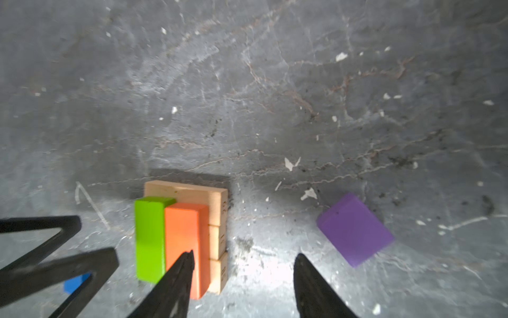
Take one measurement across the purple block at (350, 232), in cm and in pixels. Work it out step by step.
True size ~ 2.9 cm
Edges: (335, 246), (373, 214)
Size in the image = sqrt((373 - 335)**2 + (246 - 214)**2) = 50 px
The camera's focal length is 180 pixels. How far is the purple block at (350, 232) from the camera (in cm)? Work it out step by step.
Distance = focal length * true size / size in the image = 180 * 2.9 / 50 = 10.4 cm
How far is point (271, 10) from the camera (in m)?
0.13
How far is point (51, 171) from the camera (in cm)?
22.4
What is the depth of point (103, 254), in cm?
11.9
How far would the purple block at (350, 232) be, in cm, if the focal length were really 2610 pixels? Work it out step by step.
Distance = focal length * true size / size in the image = 2610 * 2.9 / 50 = 151.4 cm
